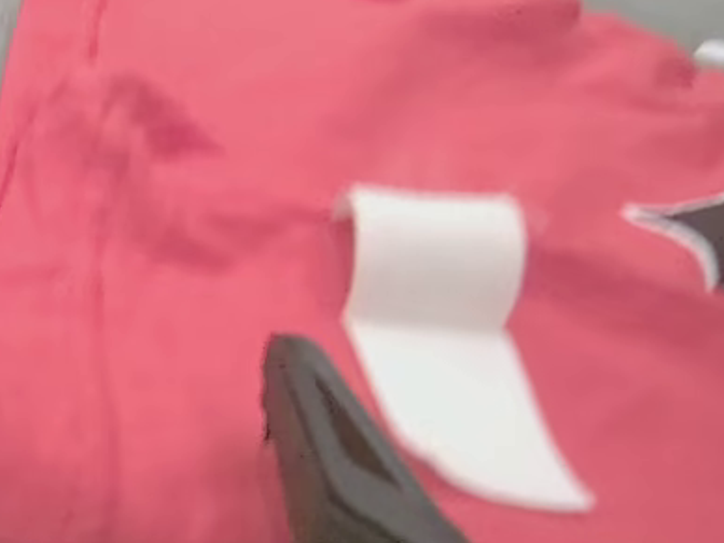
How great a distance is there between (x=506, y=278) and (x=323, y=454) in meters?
0.063

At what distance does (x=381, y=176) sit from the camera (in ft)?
0.598

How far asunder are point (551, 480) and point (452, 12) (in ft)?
0.522

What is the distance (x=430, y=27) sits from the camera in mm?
250

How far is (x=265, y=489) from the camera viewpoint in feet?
0.358

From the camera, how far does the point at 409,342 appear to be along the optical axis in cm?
14.2

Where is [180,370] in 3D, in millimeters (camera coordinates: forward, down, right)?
(119, 13, -23)

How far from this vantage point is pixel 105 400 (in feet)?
0.345

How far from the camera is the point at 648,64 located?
0.970 ft

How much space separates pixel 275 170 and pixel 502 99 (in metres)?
0.093

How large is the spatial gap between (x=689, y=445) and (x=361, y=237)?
57mm

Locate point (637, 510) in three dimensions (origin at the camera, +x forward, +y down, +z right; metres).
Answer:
(0.135, 0.032, 0.035)

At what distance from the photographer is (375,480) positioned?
0.295ft

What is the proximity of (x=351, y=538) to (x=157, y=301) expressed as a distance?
0.184 ft

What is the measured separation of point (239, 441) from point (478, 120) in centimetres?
13.1

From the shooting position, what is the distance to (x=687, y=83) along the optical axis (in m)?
0.307

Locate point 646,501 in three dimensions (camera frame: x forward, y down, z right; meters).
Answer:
(0.138, 0.031, 0.037)

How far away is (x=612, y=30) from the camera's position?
30.5 cm
